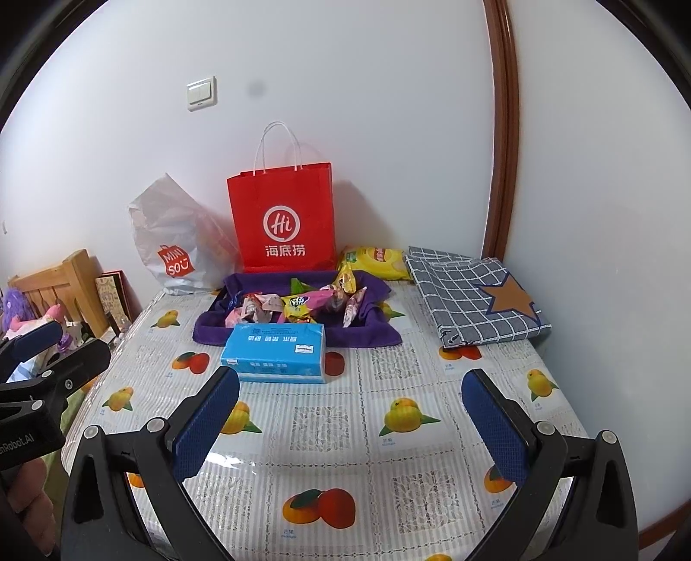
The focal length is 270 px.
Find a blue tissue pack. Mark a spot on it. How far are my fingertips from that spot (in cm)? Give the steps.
Where the fingertips would meet: at (353, 367), depth: about 12.9 cm
Blue tissue pack: at (286, 353), depth: about 36.8 cm
Forward = object depth - fingertip depth = 36.8 - 12.9 = 23.9 cm
Right of the fingertips: about -9.3 cm
Down from the fingertips: about 4.9 cm
Distance = sqrt(forward^2 + right^2 + down^2) = sqrt(23.9^2 + (-9.3)^2 + 4.9^2) = 26.1 cm
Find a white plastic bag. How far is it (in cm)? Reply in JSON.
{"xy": [185, 250], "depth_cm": 53.1}
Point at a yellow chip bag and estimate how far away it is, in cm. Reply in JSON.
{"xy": [385, 263], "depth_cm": 64.2}
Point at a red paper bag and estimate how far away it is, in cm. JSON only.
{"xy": [281, 209], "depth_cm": 53.9}
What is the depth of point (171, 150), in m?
0.536
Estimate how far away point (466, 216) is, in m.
0.688
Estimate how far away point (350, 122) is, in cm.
55.2
